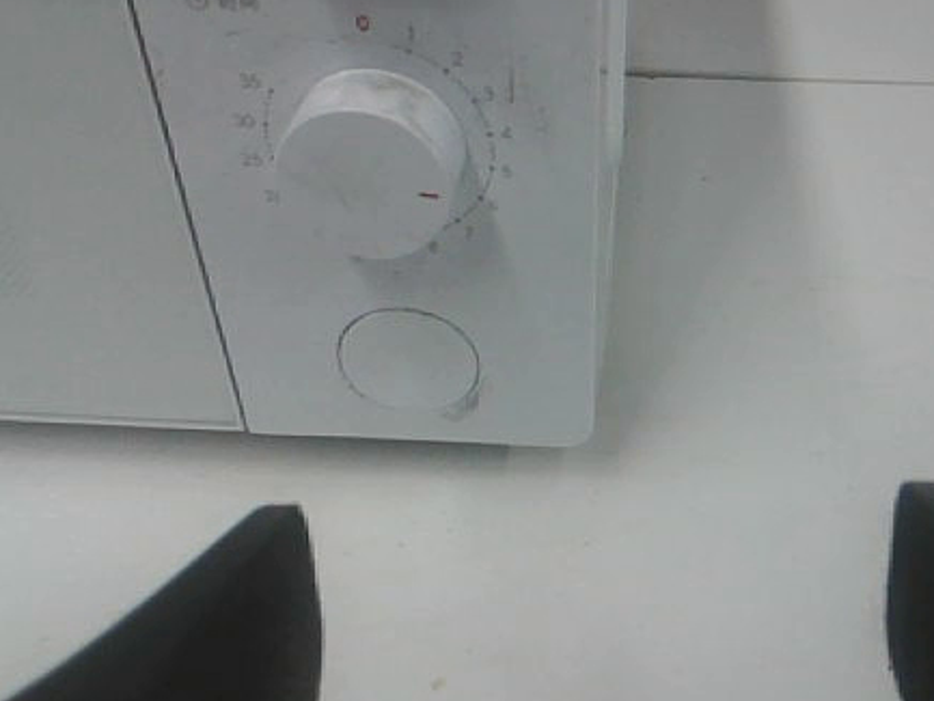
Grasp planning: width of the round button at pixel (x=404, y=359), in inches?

1.4

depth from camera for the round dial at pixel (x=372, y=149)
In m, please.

0.209

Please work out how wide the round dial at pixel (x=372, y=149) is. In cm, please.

3.6

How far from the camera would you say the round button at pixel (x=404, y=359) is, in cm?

26.2

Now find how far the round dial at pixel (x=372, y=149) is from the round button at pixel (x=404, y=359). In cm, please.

6.9

